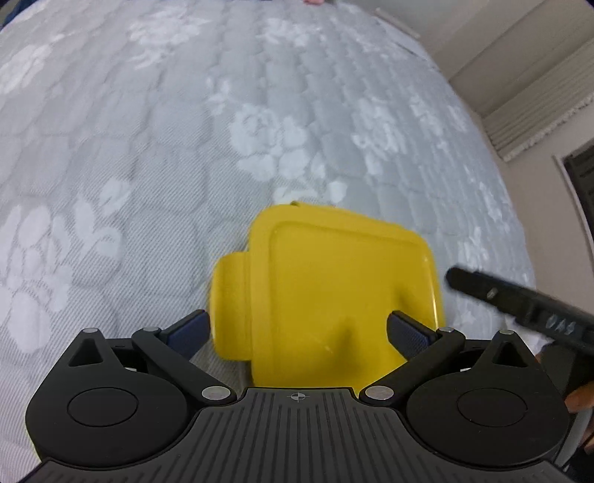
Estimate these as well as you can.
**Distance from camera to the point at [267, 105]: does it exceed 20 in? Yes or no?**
no

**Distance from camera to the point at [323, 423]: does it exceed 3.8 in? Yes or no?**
no

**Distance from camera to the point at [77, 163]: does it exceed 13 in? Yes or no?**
no

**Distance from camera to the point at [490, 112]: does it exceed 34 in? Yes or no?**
yes

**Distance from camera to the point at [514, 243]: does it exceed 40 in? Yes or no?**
no

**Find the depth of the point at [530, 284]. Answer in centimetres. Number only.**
56.8

